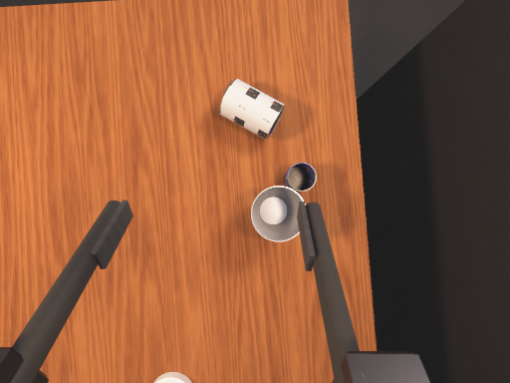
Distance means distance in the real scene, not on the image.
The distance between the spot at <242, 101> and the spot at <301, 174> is 186 millimetres.
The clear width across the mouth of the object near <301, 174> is 49 millimetres.
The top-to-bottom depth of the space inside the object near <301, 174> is 59 millimetres.
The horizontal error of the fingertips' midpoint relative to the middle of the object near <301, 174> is 120 millimetres.
